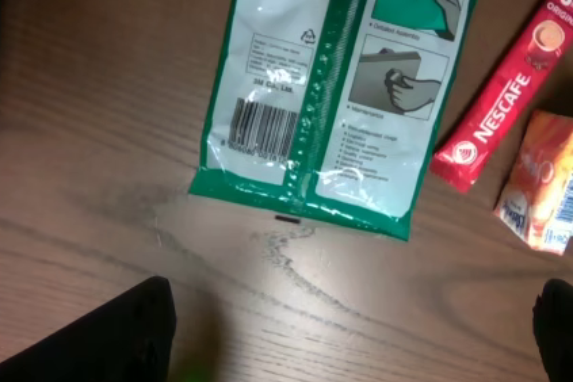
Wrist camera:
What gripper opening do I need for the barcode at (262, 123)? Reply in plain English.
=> Close to 3.6 centimetres.
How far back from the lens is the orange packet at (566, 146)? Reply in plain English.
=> The camera is 23.2 centimetres from the orange packet at (566, 146).
